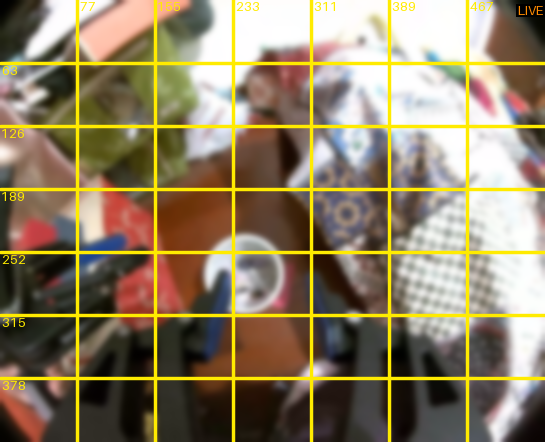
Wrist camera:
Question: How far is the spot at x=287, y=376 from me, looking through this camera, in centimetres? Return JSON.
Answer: {"answer_cm": 52.2}

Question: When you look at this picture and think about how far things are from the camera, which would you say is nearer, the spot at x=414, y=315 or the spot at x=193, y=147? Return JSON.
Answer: {"answer": "spot at x=414, y=315"}

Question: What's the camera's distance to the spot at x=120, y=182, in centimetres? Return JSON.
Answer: {"answer_cm": 69.2}

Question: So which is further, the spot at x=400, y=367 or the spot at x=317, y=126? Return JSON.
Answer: {"answer": "spot at x=317, y=126"}

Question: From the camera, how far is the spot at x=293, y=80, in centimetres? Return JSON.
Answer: {"answer_cm": 33.8}

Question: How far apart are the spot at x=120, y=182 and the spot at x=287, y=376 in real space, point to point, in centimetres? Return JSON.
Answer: {"answer_cm": 94.4}

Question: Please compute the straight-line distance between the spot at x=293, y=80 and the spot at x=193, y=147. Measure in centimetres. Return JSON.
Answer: {"answer_cm": 58.4}

